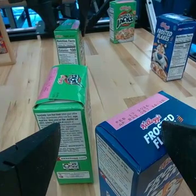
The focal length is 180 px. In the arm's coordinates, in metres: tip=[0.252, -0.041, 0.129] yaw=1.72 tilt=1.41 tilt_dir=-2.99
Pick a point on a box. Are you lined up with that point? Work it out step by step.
Box: pixel (67, 40)
Where the gripper would land, going straight down: (110, 139)
Gap right in the picture ≈ -0.054 m
Gap up in the picture ≈ 0.232 m
Picture right, in the arm's axes = (cos(yaw), sin(yaw)) = (cos(1.72), sin(1.72)) = (-0.149, 0.989)
Picture up, in the arm's axes = (-sin(yaw), cos(yaw)) = (-0.989, -0.149)
Move = gap right × picture right + gap up × picture up = -0.054 × (-0.149, 0.989) + 0.232 × (-0.989, -0.149) = (-0.221, -0.088) m
Goal = tip + move = (0.252, -0.041) + (-0.221, -0.088) = (0.031, -0.129) m
Length of the move = √((-0.221)² + (-0.088)²) = 0.238 m
Lined up (within 0.02 m)? 0.238 ≥ 0.02, so no
